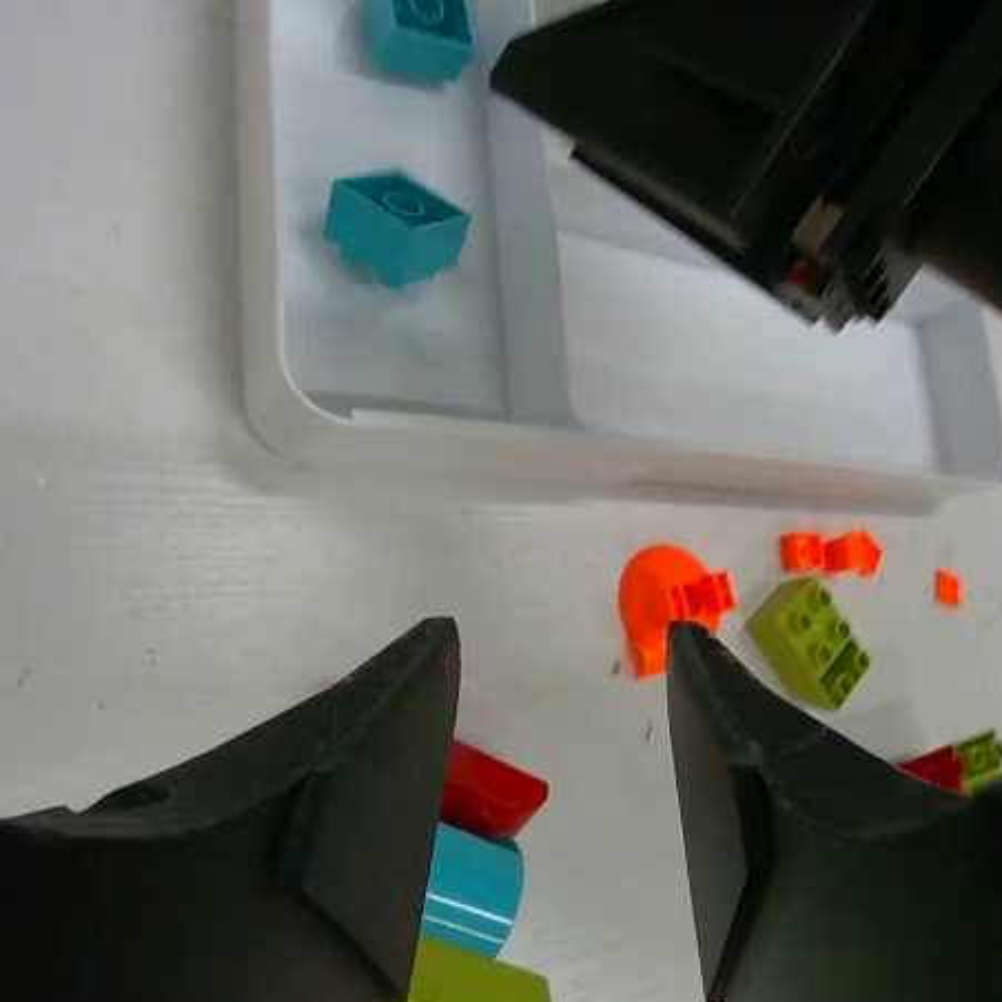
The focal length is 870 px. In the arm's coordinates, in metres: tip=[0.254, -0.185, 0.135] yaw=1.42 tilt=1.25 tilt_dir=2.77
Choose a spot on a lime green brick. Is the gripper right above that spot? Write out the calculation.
Lime green brick: at (812, 648)
Spot straight below the gripper: (338, 710)
Error right in the picture ≈ 0.180 m
Error up in the picture ≈ 0.033 m
Picture right, in the arm's axes = (cos(yaw), sin(yaw)) = (cos(1.42), sin(1.42)) = (0.150, 0.989)
Picture up, in the arm's axes = (-sin(yaw), cos(yaw)) = (-0.989, 0.150)
Move = error right * picture right + error up * picture up = 0.180 * (0.150, 0.989) + 0.033 * (-0.989, 0.150) = (-0.006, 0.183) m
Goal = tip + move = (0.254, -0.185) + (-0.006, 0.183) = (0.248, -0.002) m
Length of the move = sqrt((-0.006)^2 + 0.183^2) = 0.183 m
Lined up (within 0.02 m)? 0.183 >= 0.02, so no
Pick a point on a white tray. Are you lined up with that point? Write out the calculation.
White tray: at (630, 344)
Spot straight below the gripper: (338, 710)
Error right in the picture ≈ 0.101 m
Error up in the picture ≈ 0.149 m
Picture right, in the arm's axes = (cos(yaw), sin(yaw)) = (cos(1.42), sin(1.42)) = (0.150, 0.989)
Picture up, in the arm's axes = (-sin(yaw), cos(yaw)) = (-0.989, 0.150)
Move = error right * picture right + error up * picture up = 0.101 * (0.150, 0.989) + 0.149 * (-0.989, 0.150) = (-0.132, 0.122) m
Goal = tip + move = (0.254, -0.185) + (-0.132, 0.122) = (0.122, -0.063) m
Length of the move = sqrt((-0.132)^2 + 0.122^2) = 0.180 m
Lined up (within 0.02 m)? 0.180 >= 0.02, so no
